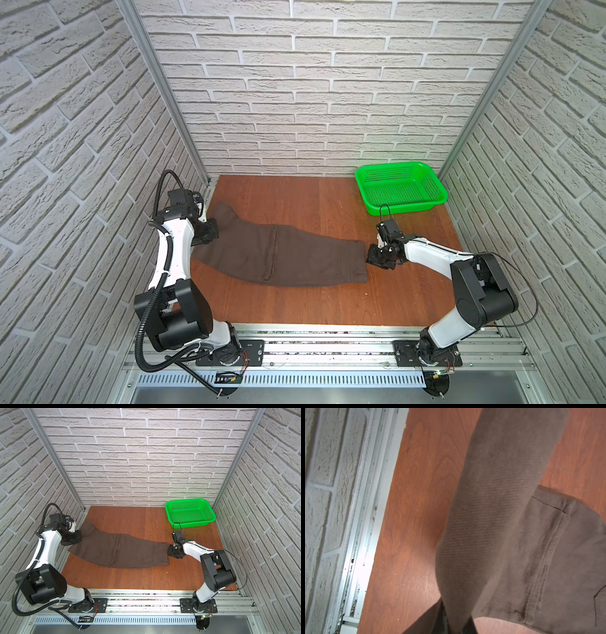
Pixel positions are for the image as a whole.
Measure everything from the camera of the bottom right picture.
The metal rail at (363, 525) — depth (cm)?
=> around 26.9 centimeters
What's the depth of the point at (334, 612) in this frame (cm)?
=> around 27.2 centimeters
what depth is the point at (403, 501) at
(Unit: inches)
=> around 9.6 inches
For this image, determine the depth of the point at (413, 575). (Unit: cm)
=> around 24.9 centimeters
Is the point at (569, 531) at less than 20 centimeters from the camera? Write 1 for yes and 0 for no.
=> 0
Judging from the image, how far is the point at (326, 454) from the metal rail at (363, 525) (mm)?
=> around 129 millimeters
